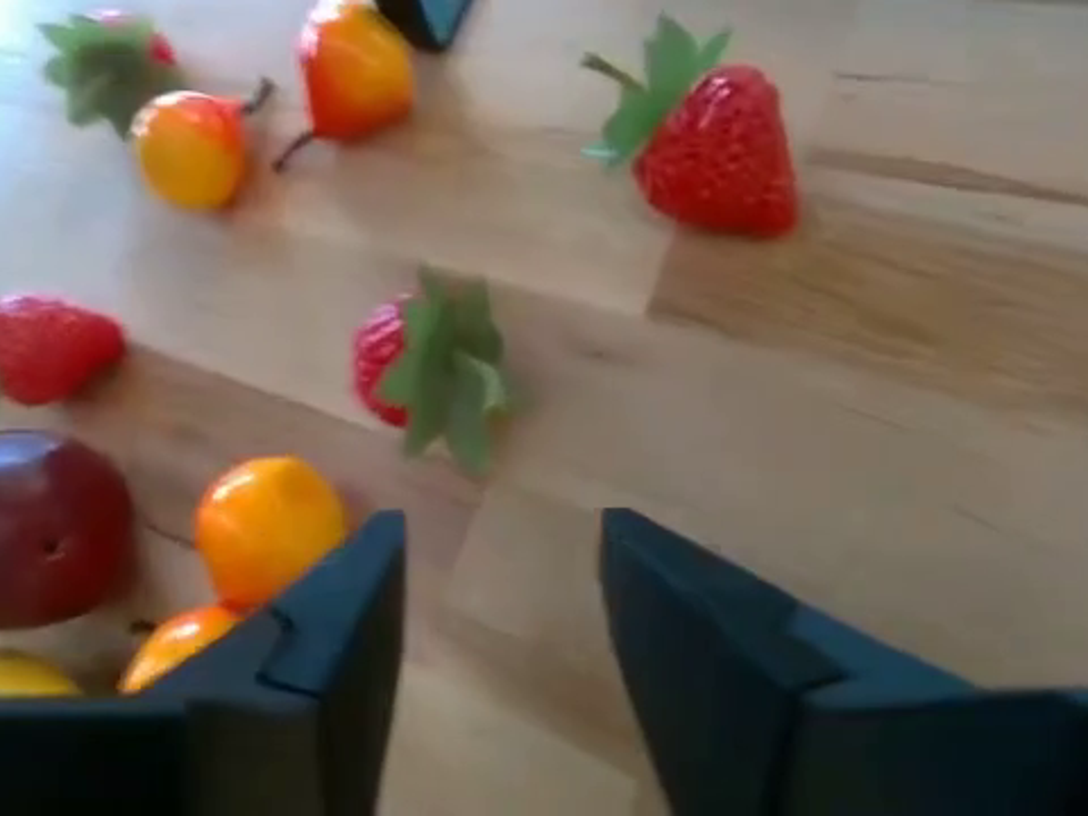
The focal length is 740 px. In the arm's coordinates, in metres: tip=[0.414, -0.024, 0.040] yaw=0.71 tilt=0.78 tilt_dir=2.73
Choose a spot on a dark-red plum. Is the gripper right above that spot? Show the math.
Dark-red plum: pixel (14, 527)
Spot straight below the gripper: (589, 567)
Error right in the image ~ -0.111 m
Error up in the image ~ 0.009 m
Image right, in the arm's axes = (cos(yaw), sin(yaw)) = (cos(0.71), sin(0.71)) = (0.758, 0.652)
Image up, in the arm's axes = (-sin(yaw), cos(yaw)) = (-0.652, 0.758)
Move = error right * image right + error up * image up = -0.111 * (0.758, 0.652) + 0.009 * (-0.652, 0.758) = (-0.090, -0.066) m
Target = tip + move = (0.414, -0.024) + (-0.090, -0.066) = (0.324, -0.090) m
Distance to move = sqrt((-0.090)**2 + (-0.066)**2) = 0.112 m
Lined up (within 0.02 m)? 0.112 >= 0.02, so no
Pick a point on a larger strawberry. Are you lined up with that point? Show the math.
Larger strawberry: pixel (715, 141)
Spot straight below the gripper: (589, 567)
Error right in the image ~ 0.035 m
Error up in the image ~ 0.077 m
Image right, in the arm's axes = (cos(yaw), sin(yaw)) = (cos(0.71), sin(0.71)) = (0.758, 0.652)
Image up, in the arm's axes = (-sin(yaw), cos(yaw)) = (-0.652, 0.758)
Move = error right * image right + error up * image up = 0.035 * (0.758, 0.652) + 0.077 * (-0.652, 0.758) = (-0.024, 0.081) m
Target = tip + move = (0.414, -0.024) + (-0.024, 0.081) = (0.390, 0.057) m
Distance to move = sqrt((-0.024)**2 + 0.081**2) = 0.084 m
Lined up (within 0.02 m)? 0.084 >= 0.02, so no
